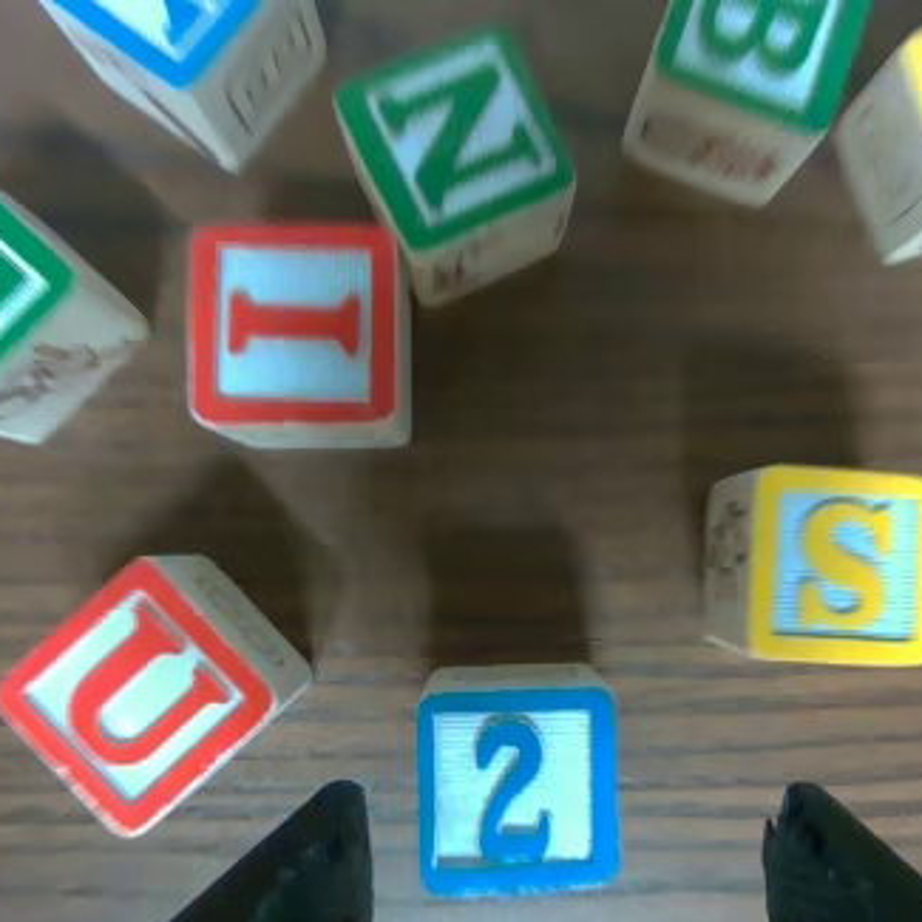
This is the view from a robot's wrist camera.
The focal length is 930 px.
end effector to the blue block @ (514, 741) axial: 1.5 inches
